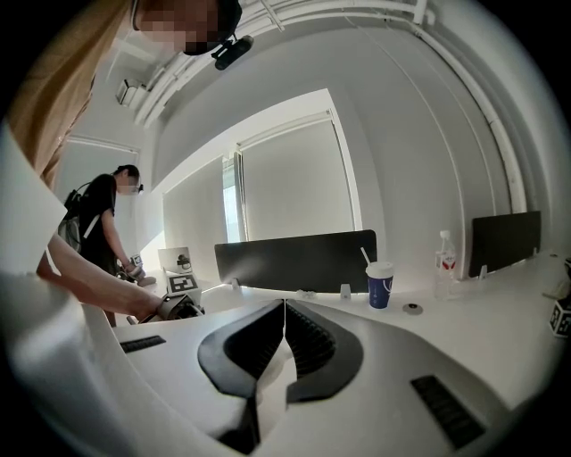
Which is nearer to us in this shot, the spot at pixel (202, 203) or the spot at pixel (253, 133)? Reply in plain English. Pretty sure it's the spot at pixel (253, 133).
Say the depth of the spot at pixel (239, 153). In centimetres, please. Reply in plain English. It's roughly 92.8 centimeters from the lens.
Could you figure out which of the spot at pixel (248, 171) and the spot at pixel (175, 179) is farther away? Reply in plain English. The spot at pixel (175, 179) is farther.
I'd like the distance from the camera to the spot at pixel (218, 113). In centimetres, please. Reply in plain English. About 79.1 centimeters from the camera.
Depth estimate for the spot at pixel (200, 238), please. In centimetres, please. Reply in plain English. Maybe 107.5 centimeters.
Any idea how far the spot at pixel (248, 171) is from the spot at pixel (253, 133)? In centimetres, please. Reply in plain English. Close to 28.1 centimeters.
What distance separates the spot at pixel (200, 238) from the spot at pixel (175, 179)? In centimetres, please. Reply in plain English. Around 77.0 centimeters.
